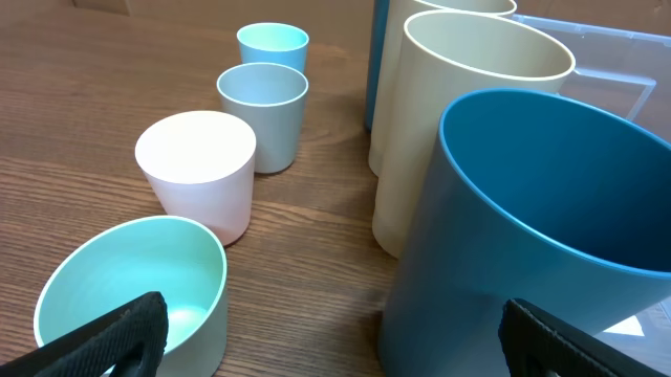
**Estimate the distance from the camera to point (x=237, y=28).**
0.575 m

**Measure the straight-line distance from point (x=237, y=28) to point (x=152, y=288).**
0.505 m

**What's the range from the camera to point (x=131, y=151)?**
0.333 m

**Given 0.5 m, is point (x=122, y=221) nearer the camera than that? True or false?**
True

**Point (x=221, y=270) or point (x=630, y=302), which one's closer?**
Point (x=630, y=302)

**Let me know the depth of point (x=158, y=103).**
0.398 m

